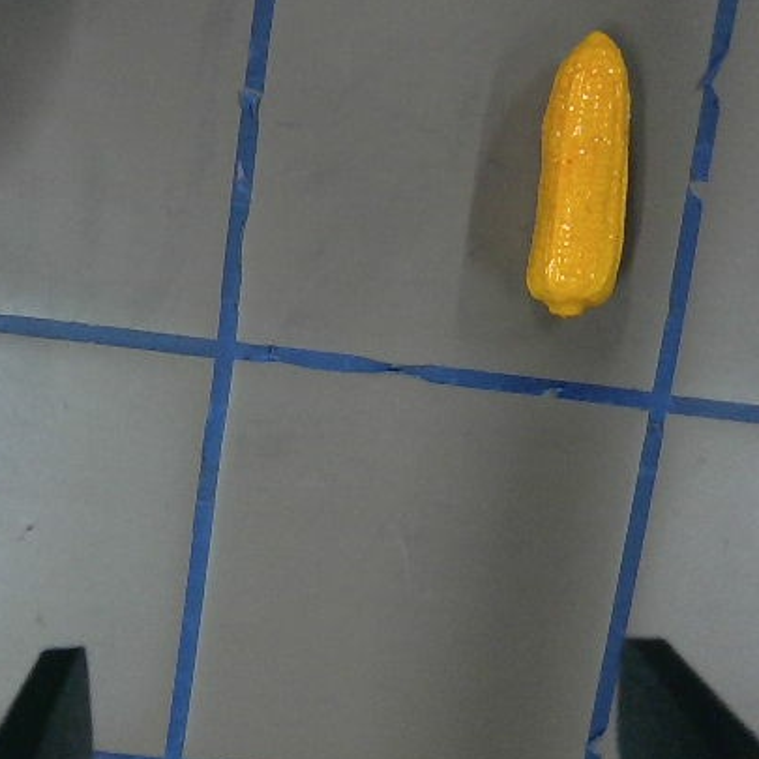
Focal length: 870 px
### Determine whether the corn is narrower than 1.8 centimetres.
no

### What is the real-world size of the corn at its longest, in cm? No need to be exact. Digits only.
14

